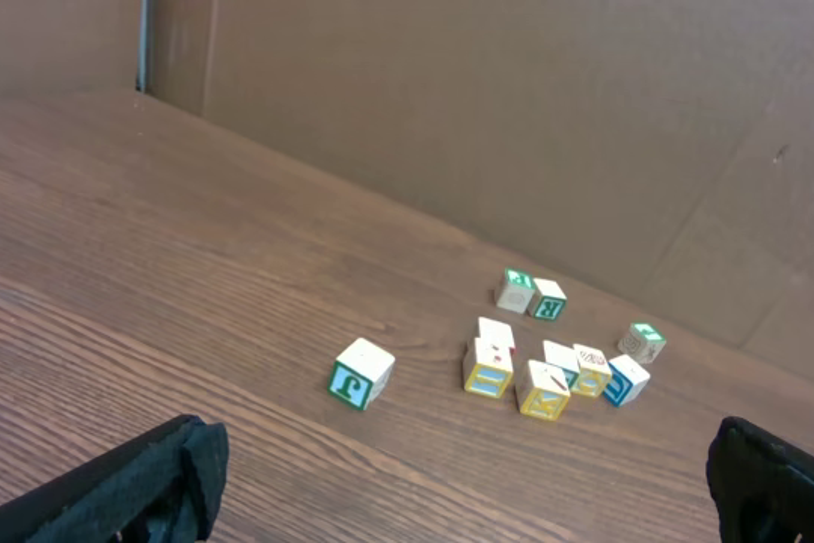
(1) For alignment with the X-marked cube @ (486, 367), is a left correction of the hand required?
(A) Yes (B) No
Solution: B
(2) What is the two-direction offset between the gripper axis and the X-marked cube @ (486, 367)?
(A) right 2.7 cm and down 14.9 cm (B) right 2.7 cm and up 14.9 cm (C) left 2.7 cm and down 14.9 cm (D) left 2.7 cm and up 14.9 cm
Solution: A
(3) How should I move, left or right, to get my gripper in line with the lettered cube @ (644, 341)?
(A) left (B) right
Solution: B
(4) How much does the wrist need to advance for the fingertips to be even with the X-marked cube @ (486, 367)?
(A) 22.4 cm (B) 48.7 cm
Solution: A
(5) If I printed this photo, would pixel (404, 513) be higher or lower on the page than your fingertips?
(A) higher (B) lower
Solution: B
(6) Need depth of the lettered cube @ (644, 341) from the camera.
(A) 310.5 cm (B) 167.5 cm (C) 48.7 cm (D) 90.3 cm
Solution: C
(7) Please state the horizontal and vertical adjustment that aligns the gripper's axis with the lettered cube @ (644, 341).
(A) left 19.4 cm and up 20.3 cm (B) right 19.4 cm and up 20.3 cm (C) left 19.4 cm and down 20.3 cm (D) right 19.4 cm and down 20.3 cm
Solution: D
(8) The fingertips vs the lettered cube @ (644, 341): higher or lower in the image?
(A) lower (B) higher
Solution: A
